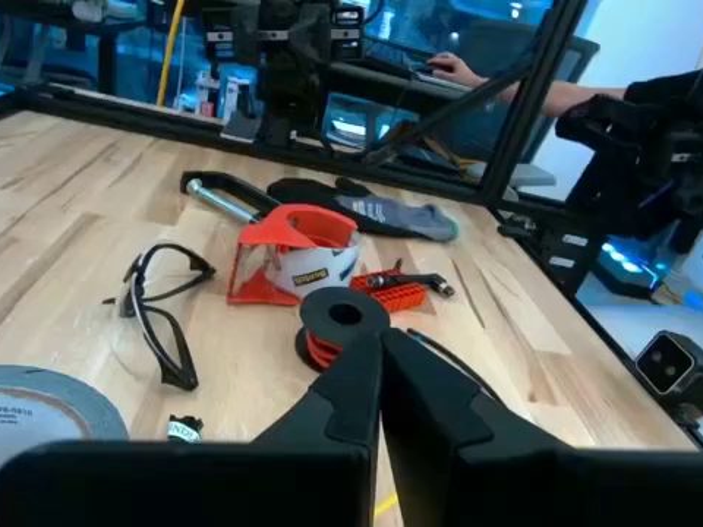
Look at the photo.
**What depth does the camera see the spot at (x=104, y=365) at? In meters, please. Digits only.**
0.293

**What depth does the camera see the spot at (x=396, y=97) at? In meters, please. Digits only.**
1.073

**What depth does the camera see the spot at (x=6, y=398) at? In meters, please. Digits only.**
0.175

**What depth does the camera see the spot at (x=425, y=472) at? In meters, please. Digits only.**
0.069

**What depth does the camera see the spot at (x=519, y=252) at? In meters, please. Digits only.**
0.661

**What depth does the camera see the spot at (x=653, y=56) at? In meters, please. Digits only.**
2.734

